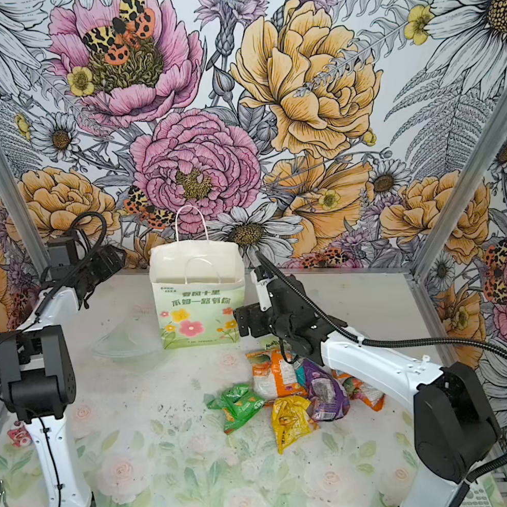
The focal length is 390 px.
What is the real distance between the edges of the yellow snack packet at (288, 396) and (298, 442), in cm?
9.9
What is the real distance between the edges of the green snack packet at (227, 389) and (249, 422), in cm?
9.2
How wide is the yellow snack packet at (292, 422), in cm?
8.9
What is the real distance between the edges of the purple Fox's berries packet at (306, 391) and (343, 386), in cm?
8.5
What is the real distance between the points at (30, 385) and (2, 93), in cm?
68.1
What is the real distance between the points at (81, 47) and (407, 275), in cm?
109.7
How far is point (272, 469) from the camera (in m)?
0.853
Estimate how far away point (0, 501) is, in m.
0.810
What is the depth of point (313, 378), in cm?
91.4
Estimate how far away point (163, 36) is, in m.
0.791
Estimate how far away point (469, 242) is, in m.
1.044
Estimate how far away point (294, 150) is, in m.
0.975
